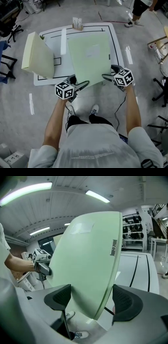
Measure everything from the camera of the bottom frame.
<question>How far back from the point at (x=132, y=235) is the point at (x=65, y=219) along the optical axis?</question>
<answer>About 85 centimetres.</answer>
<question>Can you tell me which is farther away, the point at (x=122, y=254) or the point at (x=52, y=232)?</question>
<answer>The point at (x=52, y=232).</answer>
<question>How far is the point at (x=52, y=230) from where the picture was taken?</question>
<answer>About 357 centimetres.</answer>
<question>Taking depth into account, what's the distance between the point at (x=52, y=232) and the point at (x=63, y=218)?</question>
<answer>About 203 centimetres.</answer>
